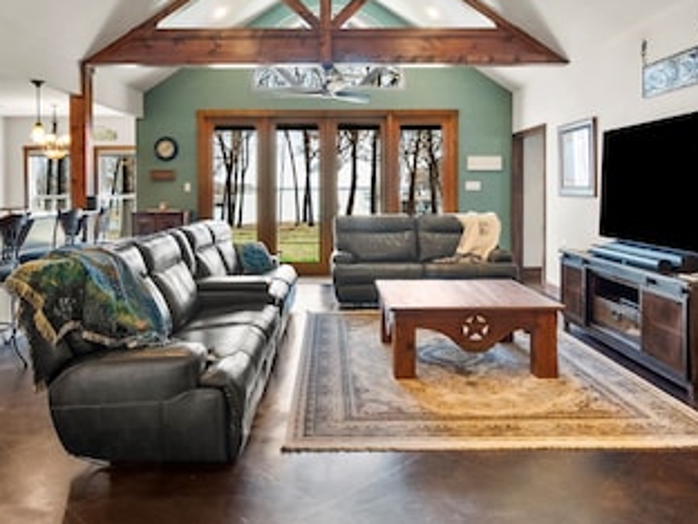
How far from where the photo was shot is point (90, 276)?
9.36 feet

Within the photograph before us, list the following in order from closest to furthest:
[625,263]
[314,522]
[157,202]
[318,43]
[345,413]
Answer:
1. [314,522]
2. [345,413]
3. [625,263]
4. [318,43]
5. [157,202]

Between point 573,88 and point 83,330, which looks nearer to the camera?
point 83,330

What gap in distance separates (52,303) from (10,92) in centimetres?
598

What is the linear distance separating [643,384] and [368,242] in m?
3.43

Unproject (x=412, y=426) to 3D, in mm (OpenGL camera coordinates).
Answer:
(323, -825, -3425)

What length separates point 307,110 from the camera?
29.2 feet

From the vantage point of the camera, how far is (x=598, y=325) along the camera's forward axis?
16.6 ft

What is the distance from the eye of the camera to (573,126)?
671cm

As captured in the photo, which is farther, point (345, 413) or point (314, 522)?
point (345, 413)

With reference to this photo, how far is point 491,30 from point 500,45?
194 millimetres

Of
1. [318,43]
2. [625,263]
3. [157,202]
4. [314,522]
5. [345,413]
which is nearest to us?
[314,522]

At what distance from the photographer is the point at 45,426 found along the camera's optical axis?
349 centimetres

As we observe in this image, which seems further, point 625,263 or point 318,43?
point 318,43

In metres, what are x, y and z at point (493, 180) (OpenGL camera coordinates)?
(2.05, 1.20, -9.13)

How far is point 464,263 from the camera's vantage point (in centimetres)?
655

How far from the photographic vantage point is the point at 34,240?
18.6 feet

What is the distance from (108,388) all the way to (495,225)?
494 centimetres

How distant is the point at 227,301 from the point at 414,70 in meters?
5.65

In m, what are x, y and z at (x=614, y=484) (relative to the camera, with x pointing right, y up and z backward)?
(1.11, -0.92, -2.85)

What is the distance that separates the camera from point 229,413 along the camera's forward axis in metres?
2.85

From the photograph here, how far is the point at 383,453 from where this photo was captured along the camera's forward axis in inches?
123

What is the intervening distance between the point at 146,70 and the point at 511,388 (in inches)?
250
